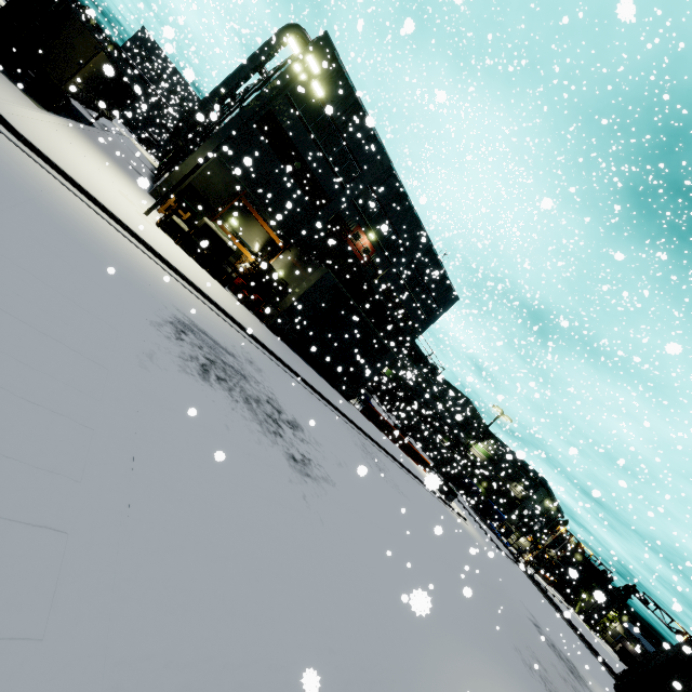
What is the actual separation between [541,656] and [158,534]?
777 inches

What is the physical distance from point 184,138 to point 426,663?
31094 mm

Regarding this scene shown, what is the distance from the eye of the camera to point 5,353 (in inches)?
154

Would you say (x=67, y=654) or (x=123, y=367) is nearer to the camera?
(x=67, y=654)

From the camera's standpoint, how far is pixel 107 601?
2859 millimetres

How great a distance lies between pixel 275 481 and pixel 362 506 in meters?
4.56

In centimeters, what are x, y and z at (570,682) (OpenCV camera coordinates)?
(1064, 1597, 1641)

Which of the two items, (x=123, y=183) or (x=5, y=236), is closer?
(x=5, y=236)

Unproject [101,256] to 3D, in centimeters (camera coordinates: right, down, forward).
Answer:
(-591, -215, 835)

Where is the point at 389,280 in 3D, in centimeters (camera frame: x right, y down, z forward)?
(407, -608, 3216)

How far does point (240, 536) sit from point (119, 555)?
1.87 m

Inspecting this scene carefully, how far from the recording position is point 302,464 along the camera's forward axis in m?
8.95

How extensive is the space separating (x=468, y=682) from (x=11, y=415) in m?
9.61

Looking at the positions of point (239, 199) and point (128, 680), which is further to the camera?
point (239, 199)

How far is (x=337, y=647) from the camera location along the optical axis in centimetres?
479

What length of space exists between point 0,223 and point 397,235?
27631 millimetres

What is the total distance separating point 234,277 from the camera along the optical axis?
717 inches

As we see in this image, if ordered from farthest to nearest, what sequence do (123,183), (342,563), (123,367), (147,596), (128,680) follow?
1. (123,183)
2. (342,563)
3. (123,367)
4. (147,596)
5. (128,680)

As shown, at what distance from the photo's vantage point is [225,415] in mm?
7395

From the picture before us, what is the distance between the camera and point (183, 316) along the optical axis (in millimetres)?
10070

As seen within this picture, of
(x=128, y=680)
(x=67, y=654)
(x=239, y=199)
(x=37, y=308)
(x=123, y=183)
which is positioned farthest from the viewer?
(x=239, y=199)

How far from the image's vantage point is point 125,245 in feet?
34.8

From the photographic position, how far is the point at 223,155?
2228 cm
